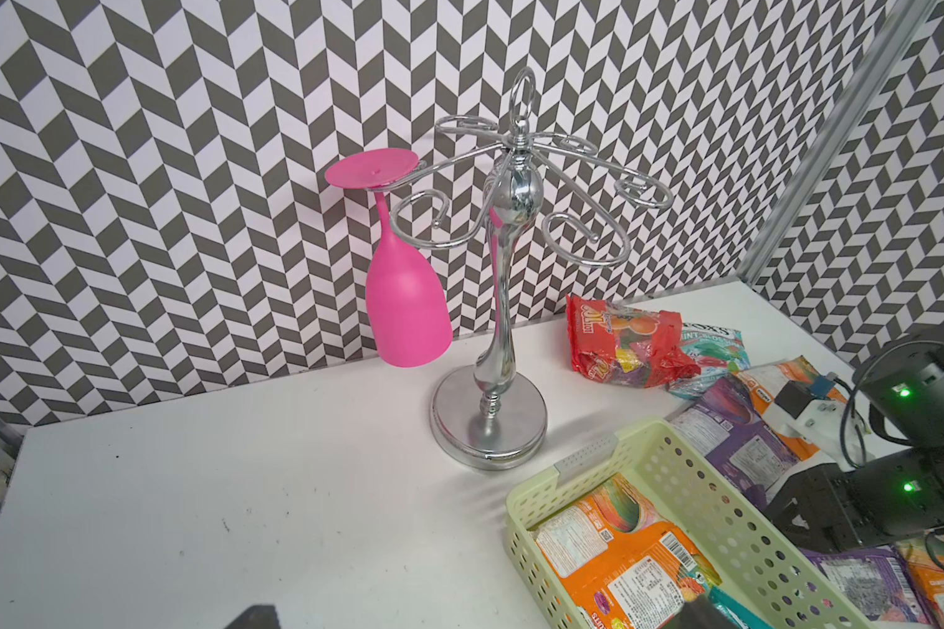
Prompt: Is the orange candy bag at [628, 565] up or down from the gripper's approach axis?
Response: The gripper should go down.

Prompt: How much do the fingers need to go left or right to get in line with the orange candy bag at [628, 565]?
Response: Looks like 6.6 inches to the right.

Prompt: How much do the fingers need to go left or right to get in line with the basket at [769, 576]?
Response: Looks like 11.1 inches to the right.

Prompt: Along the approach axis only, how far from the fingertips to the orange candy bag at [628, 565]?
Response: Around 9.2 inches to go.

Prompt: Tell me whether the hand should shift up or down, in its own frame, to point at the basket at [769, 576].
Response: Move the gripper down.

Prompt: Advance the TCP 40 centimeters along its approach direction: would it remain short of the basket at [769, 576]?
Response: nope

